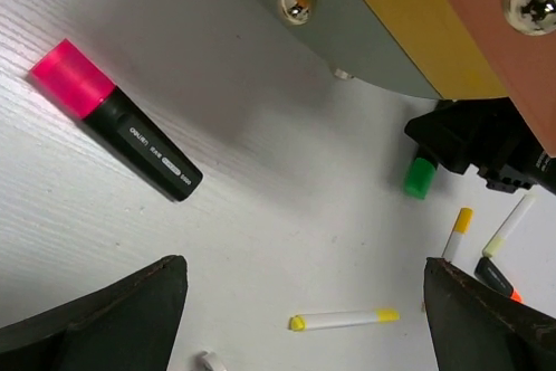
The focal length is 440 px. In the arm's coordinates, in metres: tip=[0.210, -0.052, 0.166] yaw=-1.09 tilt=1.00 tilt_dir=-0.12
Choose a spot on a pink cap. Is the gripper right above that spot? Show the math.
Pink cap: pixel (65, 72)
Going straight down, the gripper lands at: (141, 220)
Error right in the picture ≈ -0.040 m
Error up in the picture ≈ 0.081 m
Picture right, in the arm's axes = (cos(yaw), sin(yaw)) = (cos(-1.09), sin(-1.09)) = (0.462, -0.887)
Picture up, in the arm's axes = (-sin(yaw), cos(yaw)) = (0.887, 0.462)
Move = error right × picture right + error up × picture up = -0.040 × (0.462, -0.887) + 0.081 × (0.887, 0.462) = (0.053, 0.073) m
Target = tip + move = (0.210, -0.052) + (0.053, 0.073) = (0.263, 0.021) m
Length of the move = √(0.053² + 0.073²) = 0.090 m
Lined up (within 0.02 m)? 0.090 ≥ 0.02, so no
